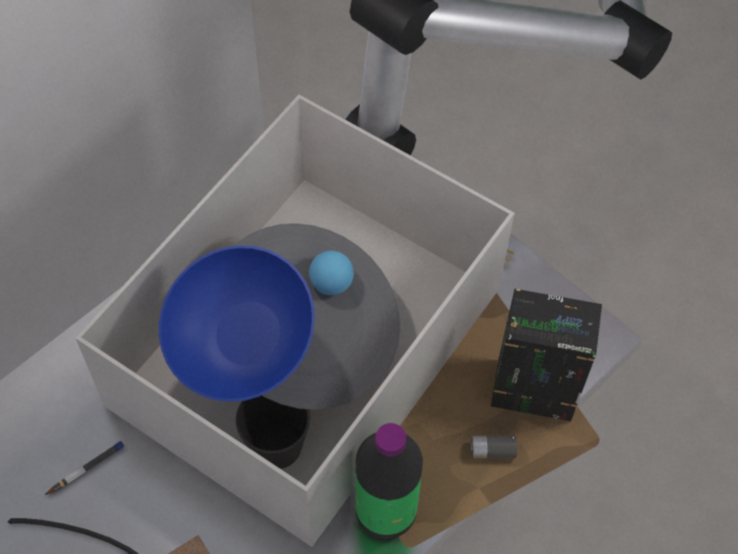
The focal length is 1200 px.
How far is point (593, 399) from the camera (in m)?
2.272
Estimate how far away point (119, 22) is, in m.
1.519
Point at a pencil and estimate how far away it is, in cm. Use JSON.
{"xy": [86, 467], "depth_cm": 136.0}
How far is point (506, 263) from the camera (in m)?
1.515
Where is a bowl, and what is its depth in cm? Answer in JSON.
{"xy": [236, 323], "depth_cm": 131.5}
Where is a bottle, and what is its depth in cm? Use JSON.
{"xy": [387, 482], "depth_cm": 120.0}
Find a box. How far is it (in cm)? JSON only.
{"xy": [546, 354], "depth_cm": 127.7}
